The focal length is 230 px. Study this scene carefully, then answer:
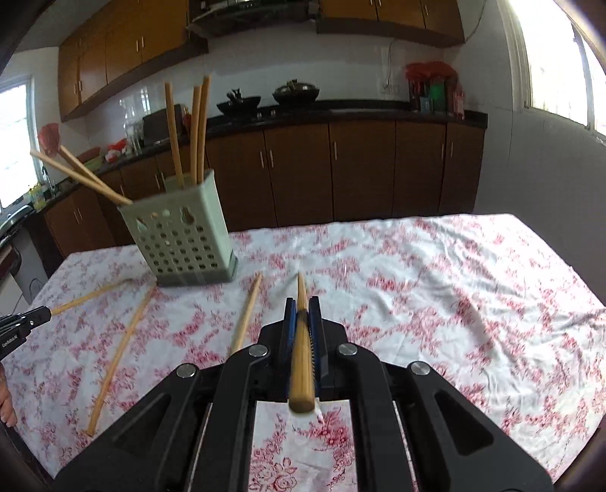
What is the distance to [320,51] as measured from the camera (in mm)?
1345

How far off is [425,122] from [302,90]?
79.7cm

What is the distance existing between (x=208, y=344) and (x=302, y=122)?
1.268 m

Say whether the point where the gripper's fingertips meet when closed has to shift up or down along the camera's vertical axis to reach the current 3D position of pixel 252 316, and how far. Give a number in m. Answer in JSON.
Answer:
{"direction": "down", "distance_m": 0.044}

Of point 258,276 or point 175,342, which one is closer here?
point 175,342

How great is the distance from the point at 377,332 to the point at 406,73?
6.578 feet

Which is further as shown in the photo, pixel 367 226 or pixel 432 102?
pixel 432 102

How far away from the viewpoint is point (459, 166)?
51.27 inches

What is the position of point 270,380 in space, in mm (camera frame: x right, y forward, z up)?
(-11, 69, -45)

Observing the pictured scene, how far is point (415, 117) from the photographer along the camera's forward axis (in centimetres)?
115.4

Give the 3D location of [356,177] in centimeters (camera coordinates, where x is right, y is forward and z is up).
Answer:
(33.2, 138.4, 42.6)

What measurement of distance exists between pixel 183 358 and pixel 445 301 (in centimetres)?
30.5

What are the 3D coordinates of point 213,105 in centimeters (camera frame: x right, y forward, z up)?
(-72.8, 156.0, 114.4)

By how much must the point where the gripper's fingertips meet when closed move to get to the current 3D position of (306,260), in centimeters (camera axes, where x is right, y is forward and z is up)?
(0.5, 20.6, 1.6)

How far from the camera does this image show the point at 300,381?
0.216 ft

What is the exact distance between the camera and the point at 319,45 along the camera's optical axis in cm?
131.3

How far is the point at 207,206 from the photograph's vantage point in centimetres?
24.4

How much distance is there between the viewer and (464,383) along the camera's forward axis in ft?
0.488

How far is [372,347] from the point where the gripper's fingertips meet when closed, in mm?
120

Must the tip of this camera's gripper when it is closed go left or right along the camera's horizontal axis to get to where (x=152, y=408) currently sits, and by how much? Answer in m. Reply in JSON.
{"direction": "left", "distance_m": 0.047}

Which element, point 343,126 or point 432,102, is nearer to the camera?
point 343,126

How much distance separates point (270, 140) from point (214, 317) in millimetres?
1215

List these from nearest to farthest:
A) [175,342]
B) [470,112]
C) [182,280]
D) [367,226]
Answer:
1. [175,342]
2. [182,280]
3. [367,226]
4. [470,112]

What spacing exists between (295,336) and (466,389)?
0.183m

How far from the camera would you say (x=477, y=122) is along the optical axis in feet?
3.635

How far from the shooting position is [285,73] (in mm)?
1450

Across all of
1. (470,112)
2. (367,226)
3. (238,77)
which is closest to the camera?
(367,226)
